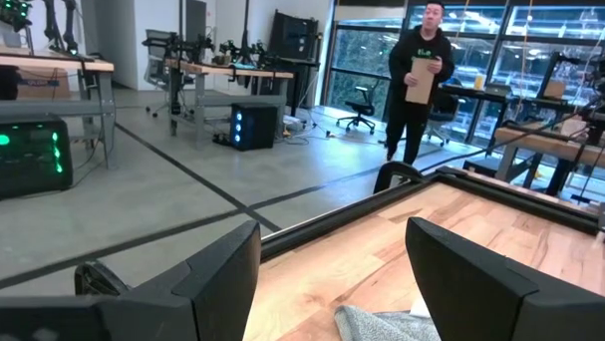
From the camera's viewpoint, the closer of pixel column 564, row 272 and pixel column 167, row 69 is pixel column 564, row 272.
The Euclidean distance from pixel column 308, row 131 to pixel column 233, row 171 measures 2.00 meters.
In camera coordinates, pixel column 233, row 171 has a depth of 3.01 meters.
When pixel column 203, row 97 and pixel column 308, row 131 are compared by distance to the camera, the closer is pixel column 203, row 97.
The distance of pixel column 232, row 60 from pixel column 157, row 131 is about 1.26 meters.
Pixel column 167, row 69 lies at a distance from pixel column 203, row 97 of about 0.69 meters.
